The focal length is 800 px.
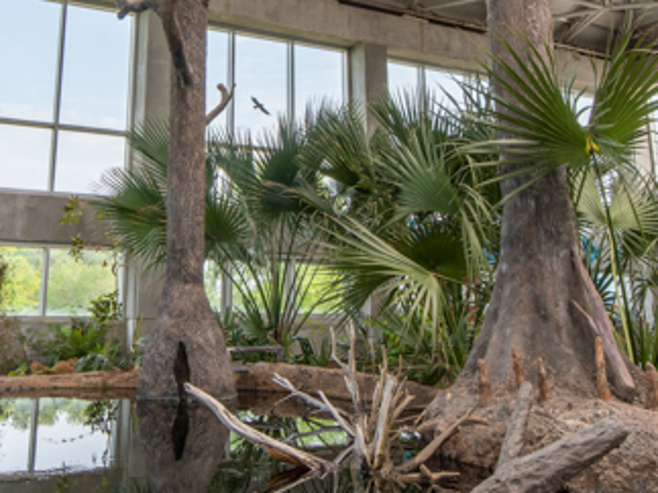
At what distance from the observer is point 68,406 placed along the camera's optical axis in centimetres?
682

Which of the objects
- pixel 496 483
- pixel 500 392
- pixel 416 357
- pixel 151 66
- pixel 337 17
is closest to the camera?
pixel 496 483

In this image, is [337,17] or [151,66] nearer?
[151,66]

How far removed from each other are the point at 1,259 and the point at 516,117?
982 centimetres

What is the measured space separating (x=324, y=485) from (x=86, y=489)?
3.37ft

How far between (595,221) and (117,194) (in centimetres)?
576

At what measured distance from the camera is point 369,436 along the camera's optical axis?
3.60m

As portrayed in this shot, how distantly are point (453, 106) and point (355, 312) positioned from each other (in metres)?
1.25

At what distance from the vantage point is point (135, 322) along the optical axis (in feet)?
39.4

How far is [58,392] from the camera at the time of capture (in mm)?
7810

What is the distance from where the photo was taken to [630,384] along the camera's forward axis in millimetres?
3176

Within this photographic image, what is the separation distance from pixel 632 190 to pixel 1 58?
33.5 feet

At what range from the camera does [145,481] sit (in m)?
3.55

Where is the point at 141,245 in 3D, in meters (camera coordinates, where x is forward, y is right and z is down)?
(8.11, -1.95, -0.03)

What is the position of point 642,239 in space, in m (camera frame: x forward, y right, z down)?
(3.93, 1.41, -0.07)

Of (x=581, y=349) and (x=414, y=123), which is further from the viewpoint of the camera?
(x=414, y=123)

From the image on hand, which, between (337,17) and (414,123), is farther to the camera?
(337,17)

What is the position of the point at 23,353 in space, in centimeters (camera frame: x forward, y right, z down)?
(1058, -410, 139)

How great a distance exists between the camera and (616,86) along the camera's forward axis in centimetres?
309

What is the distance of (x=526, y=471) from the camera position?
5.93ft

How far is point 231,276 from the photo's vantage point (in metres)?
8.76

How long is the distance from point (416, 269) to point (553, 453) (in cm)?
222

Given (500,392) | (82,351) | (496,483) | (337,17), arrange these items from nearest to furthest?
(496,483)
(500,392)
(82,351)
(337,17)
